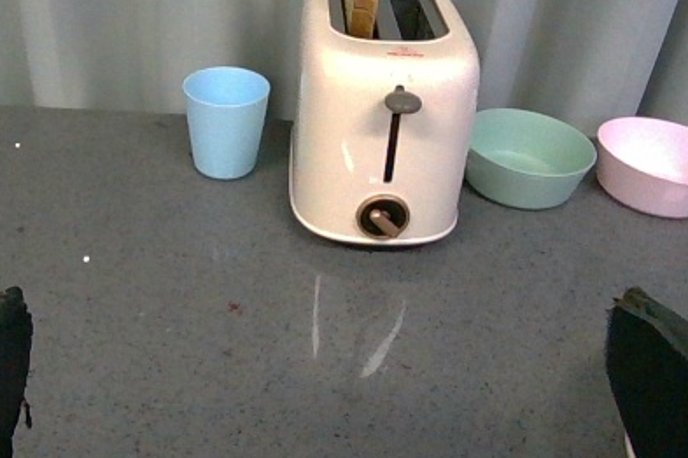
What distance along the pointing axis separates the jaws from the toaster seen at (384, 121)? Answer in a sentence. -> In the gripper's forward direction, the gap from the tips to the toaster seen at (384, 121) measures 36.2 cm.
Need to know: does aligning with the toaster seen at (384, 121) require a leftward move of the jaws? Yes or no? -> No
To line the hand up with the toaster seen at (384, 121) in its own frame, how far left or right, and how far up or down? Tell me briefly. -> It's 8.3 cm to the right and 14.7 cm down.
